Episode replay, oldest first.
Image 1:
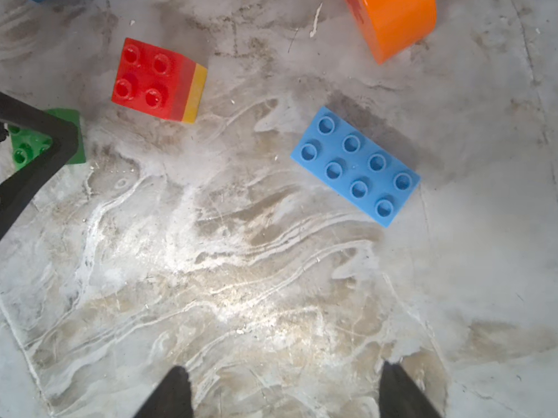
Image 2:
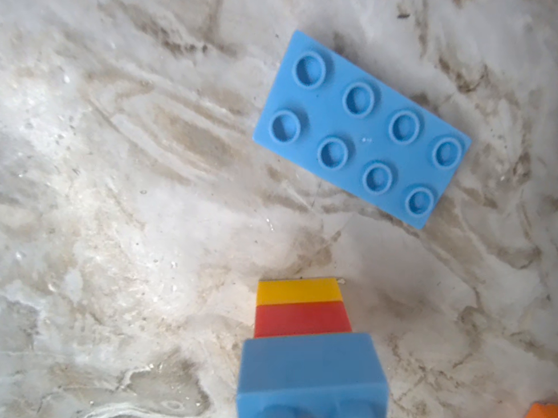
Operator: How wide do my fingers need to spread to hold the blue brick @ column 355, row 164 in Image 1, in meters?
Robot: 0.032
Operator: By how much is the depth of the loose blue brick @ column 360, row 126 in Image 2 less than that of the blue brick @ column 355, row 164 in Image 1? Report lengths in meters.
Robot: 0.081
